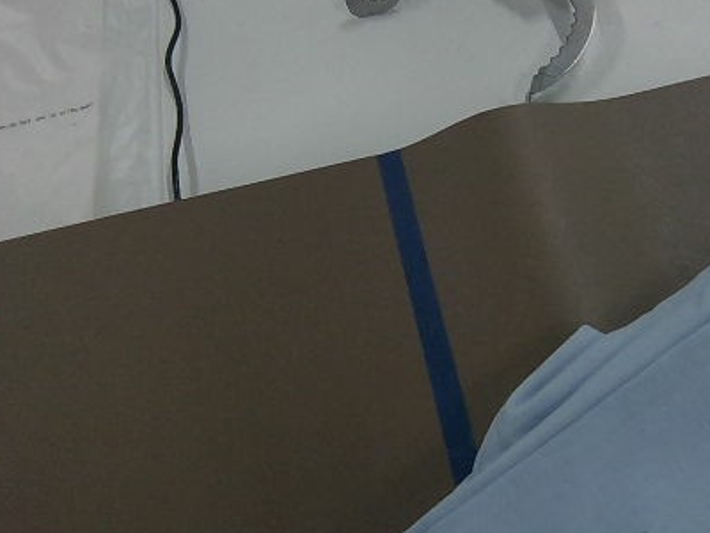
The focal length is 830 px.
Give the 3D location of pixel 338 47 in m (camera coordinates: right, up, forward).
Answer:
(-0.011, 0.140, 0.529)

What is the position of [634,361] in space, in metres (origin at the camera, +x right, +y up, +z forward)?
(0.099, -0.034, 0.285)

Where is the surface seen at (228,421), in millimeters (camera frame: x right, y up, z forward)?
(-45, -55, 302)

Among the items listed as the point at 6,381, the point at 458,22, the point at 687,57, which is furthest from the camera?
the point at 458,22

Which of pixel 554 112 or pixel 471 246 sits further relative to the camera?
pixel 554 112

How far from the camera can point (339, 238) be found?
33.1 centimetres

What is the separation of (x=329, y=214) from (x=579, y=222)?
100 millimetres

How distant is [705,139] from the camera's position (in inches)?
12.77

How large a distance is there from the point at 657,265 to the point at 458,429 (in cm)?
9.7

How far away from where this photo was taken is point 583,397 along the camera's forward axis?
281mm

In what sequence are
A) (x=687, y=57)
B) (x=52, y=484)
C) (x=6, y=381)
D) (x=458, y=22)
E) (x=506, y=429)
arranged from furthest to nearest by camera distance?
(x=458, y=22) > (x=687, y=57) > (x=6, y=381) > (x=52, y=484) > (x=506, y=429)

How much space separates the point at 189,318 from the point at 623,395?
0.540 feet

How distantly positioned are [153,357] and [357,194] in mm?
102

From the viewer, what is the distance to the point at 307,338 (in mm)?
312

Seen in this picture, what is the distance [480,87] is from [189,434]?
0.288m

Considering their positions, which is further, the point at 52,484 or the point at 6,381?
the point at 6,381

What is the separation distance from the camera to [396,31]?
528mm

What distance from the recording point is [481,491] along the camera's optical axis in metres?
0.272

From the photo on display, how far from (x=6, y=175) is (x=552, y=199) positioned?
34.9 cm

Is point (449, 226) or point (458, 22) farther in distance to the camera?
point (458, 22)

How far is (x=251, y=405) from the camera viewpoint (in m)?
0.303

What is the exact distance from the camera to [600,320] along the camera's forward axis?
11.58 inches

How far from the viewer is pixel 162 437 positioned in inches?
11.95
